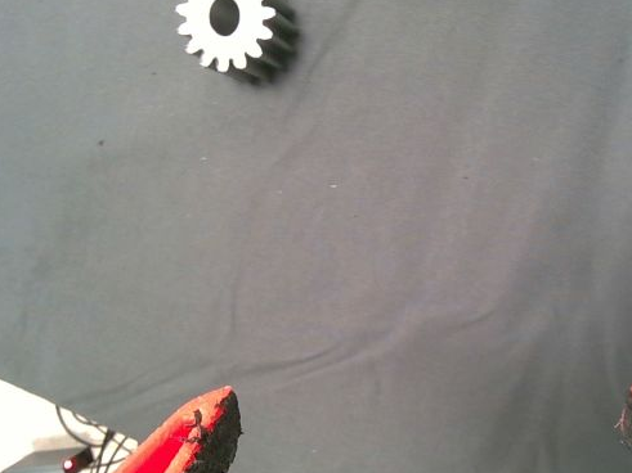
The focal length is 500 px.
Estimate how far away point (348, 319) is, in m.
0.233
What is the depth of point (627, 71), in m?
0.191
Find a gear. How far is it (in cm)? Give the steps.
Location: (237, 16)
Endpoints: (179, 25), (294, 25)
Size in the image = 294 - 179 = 115 px
True size ~ 4.6 cm
Distance = focal length * true size / size in the image = 500 * 4.6 / 115 = 20.0 cm
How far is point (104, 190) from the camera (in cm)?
24.6
